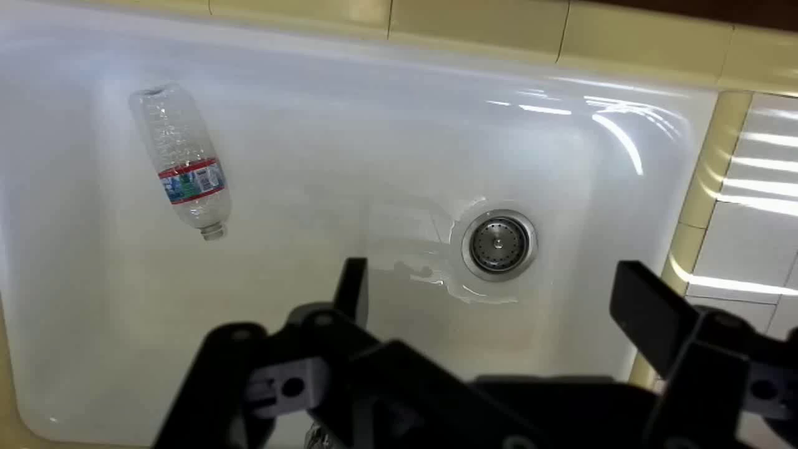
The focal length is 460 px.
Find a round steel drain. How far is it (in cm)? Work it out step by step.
Location: (500, 244)
Opposite edges: (462, 245), (536, 245)
Apparent size = 536 - 462 = 74 px
Actual size ~ 11.0 cm
Depth = focal length * actual size / apparent size = 460 * 11.0 / 74 = 68.4 cm
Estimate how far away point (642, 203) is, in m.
0.546
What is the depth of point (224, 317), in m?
0.692
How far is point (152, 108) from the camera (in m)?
0.594
